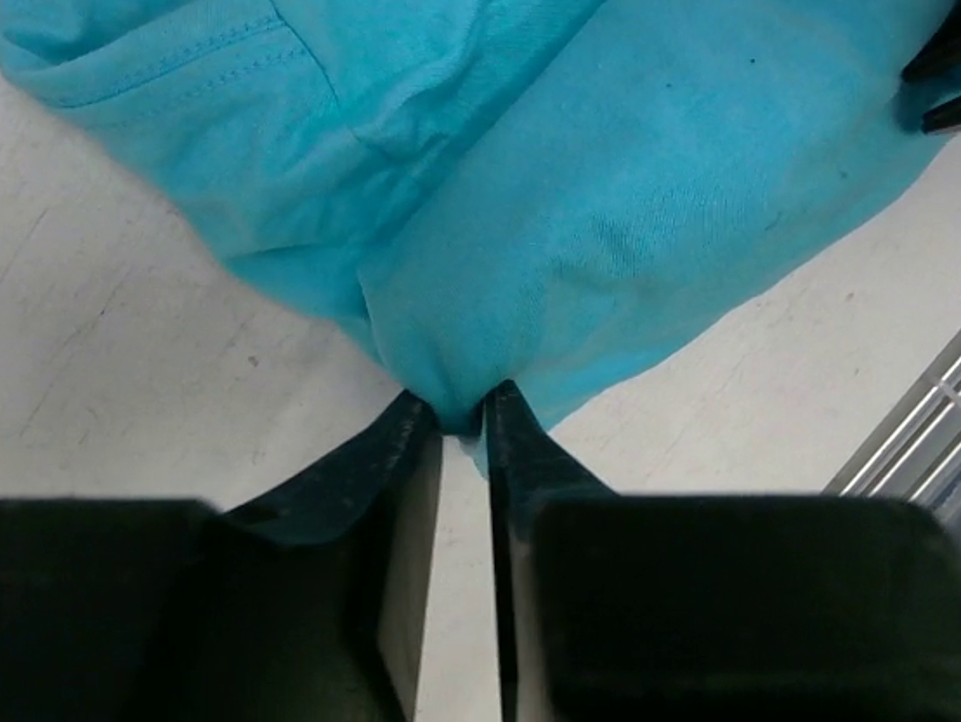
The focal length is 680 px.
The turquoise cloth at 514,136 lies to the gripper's right.
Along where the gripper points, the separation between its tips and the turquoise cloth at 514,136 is 1.6 in.
